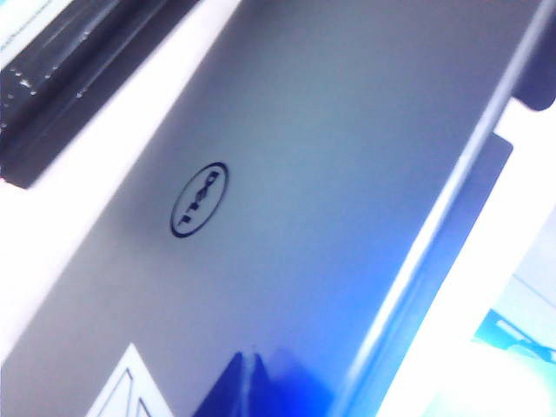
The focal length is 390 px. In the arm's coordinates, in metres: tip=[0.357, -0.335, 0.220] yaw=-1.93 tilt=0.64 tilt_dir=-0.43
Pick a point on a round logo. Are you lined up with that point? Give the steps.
Round logo: at (200, 199)
Going straight down, the gripper lands at: (248, 353)
Gap right in the image ≈ -0.026 m
Gap up in the image ≈ 0.052 m
Image right, in the arm's axes = (cos(yaw), sin(yaw)) = (cos(-1.93), sin(-1.93)) = (-0.352, -0.936)
Image up, in the arm's axes = (-sin(yaw), cos(yaw)) = (0.936, -0.352)
Move = gap right × image right + gap up × image up = -0.026 × (-0.352, -0.936) + 0.052 × (0.936, -0.352) = (0.058, 0.006) m
Goal = tip + move = (0.357, -0.335) + (0.058, 0.006) = (0.415, -0.329) m
Length of the move = √(0.058² + 0.006²) = 0.058 m
Lined up (within 0.02 m)? 0.058 ≥ 0.02, so no
